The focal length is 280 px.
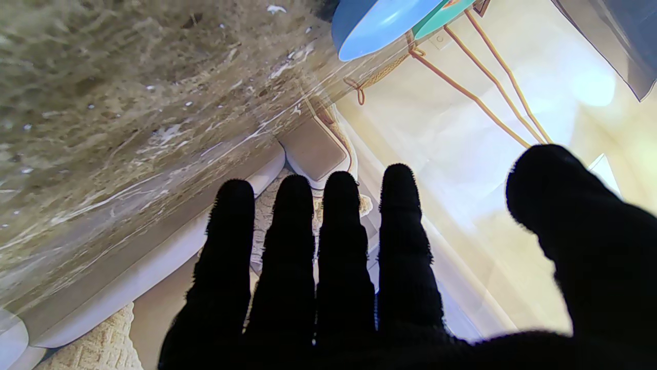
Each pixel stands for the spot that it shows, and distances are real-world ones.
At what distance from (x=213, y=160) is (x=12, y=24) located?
261 mm

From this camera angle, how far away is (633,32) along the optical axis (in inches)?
29.51

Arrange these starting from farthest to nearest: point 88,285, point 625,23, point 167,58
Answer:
point 625,23 → point 88,285 → point 167,58

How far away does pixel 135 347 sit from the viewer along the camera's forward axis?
46.6 centimetres

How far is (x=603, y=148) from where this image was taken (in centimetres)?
60.3

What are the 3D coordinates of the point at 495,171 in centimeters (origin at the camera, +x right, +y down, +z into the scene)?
(32.0, -1.9, 54.2)

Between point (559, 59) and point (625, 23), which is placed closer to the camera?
point (559, 59)

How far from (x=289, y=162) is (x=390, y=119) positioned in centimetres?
21.1

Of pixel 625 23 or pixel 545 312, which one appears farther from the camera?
pixel 625 23

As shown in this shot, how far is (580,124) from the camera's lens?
23.73 inches

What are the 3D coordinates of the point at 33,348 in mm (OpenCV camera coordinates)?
(-484, 272, 446)

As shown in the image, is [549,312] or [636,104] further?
[636,104]

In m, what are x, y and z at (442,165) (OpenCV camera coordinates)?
(0.214, -0.032, 0.535)

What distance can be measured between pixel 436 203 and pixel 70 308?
656mm

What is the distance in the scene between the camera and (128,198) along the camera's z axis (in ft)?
0.845

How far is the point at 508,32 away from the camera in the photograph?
2.056ft

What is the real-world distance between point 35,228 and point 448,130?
0.581 m

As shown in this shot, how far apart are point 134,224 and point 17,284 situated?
4.78 inches

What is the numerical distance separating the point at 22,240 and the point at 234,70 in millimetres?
195

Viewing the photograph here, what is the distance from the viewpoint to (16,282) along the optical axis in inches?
10.48

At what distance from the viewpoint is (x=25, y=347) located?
43.5 cm

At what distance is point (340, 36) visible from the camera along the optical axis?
181 mm

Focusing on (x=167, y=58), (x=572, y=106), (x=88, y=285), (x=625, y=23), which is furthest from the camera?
(x=625, y=23)
